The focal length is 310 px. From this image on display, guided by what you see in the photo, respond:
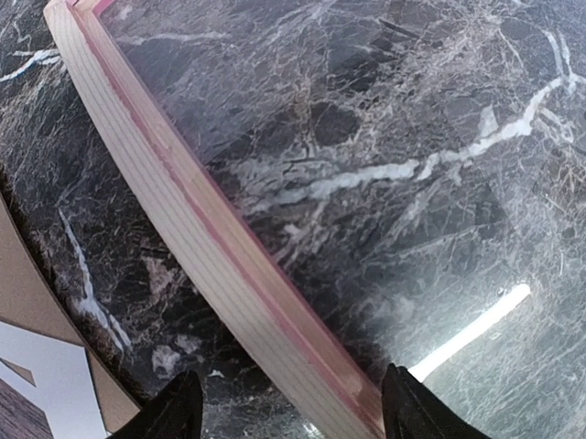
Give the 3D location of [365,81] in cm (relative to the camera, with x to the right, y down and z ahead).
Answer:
(2.9, -4.9, 10.2)

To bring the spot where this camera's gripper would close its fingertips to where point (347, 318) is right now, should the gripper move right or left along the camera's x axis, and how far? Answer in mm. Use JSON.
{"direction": "right", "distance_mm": 19}

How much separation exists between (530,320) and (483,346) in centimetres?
2.3

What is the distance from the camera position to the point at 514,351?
3.70 inches

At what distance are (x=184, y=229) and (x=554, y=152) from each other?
0.142 metres

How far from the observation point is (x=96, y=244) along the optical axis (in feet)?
0.381

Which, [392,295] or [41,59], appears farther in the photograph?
[41,59]

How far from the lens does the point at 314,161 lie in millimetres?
105

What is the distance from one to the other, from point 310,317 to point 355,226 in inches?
1.37

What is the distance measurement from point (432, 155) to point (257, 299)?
0.075 meters

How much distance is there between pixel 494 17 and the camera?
0.309 feet

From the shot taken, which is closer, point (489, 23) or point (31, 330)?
point (489, 23)

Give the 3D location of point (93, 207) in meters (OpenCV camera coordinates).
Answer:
(-0.081, -0.006, 0.116)

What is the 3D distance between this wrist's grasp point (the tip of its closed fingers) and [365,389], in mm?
29

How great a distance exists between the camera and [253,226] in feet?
0.352

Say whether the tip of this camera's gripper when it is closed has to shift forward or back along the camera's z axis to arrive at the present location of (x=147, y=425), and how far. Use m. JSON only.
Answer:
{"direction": "back", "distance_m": 0.034}

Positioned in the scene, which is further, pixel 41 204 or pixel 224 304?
pixel 41 204

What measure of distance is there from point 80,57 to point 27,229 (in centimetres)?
8.9

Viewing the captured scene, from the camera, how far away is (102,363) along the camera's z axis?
0.113 m

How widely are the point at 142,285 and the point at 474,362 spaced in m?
0.133

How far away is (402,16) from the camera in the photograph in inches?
3.94

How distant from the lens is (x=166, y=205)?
9.3 cm

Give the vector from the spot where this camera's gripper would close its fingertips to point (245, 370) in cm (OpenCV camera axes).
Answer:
(-1.7, 0.2, 1.5)

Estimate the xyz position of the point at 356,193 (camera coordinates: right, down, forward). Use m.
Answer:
(0.024, -0.009, 0.103)

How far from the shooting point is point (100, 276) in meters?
0.116
